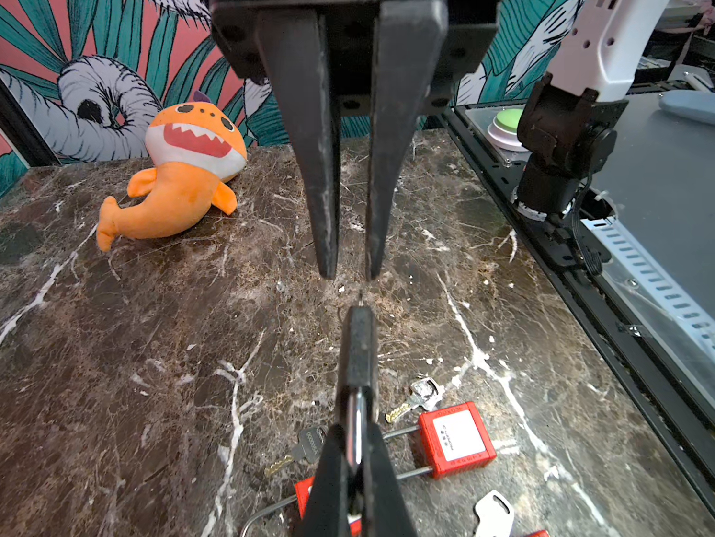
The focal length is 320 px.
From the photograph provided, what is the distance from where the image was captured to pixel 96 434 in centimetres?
26.5

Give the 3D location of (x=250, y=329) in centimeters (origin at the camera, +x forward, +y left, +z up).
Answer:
(32.5, 10.7, -5.6)

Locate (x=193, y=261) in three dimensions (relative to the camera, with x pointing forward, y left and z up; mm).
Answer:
(385, 197, 8)

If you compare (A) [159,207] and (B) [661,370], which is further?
(A) [159,207]

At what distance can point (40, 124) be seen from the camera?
542mm

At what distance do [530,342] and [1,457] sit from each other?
45.3cm

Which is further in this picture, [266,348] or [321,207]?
[266,348]

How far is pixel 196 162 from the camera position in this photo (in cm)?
40.4

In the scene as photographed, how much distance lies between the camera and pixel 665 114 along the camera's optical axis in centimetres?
59.7

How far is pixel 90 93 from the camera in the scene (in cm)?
52.3

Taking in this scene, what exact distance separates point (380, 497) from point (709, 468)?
0.33 m

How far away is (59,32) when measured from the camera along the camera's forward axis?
0.46 metres

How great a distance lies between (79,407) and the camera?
10.94 inches

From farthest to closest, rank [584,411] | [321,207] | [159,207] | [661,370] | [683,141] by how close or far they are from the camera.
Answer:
[683,141] > [159,207] > [661,370] > [584,411] > [321,207]

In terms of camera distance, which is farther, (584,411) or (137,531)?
(584,411)

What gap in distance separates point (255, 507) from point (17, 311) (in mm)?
328

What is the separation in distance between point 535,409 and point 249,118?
598mm

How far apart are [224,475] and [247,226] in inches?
10.60

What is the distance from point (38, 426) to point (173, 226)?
8.41 inches

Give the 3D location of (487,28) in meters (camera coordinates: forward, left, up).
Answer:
(0.110, -0.045, 0.079)

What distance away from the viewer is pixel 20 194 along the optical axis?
18.58 inches

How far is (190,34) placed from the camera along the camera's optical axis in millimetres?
489

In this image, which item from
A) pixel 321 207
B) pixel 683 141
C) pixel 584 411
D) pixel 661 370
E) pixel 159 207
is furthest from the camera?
pixel 683 141
